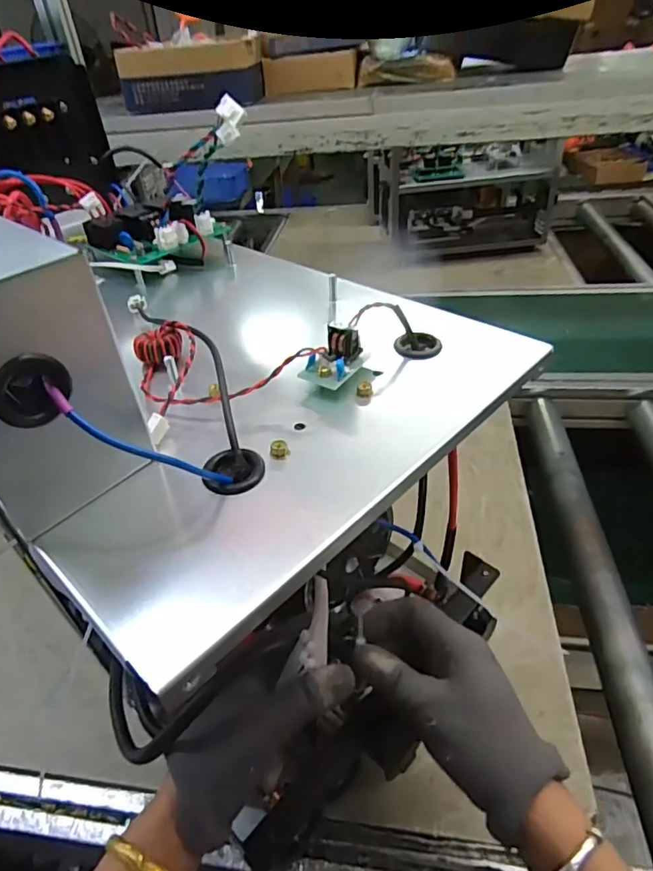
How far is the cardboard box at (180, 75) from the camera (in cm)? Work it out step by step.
Edges: (119, 81), (262, 70)
Actual size ≈ 19.0 cm
Size in pixels = √((262 - 119)² + (81 - 70)²) = 143 px
Focal length ≈ 530 px
Depth = focal length · actual size / size in pixels = 530 · 19.0 / 143 = 70.4 cm
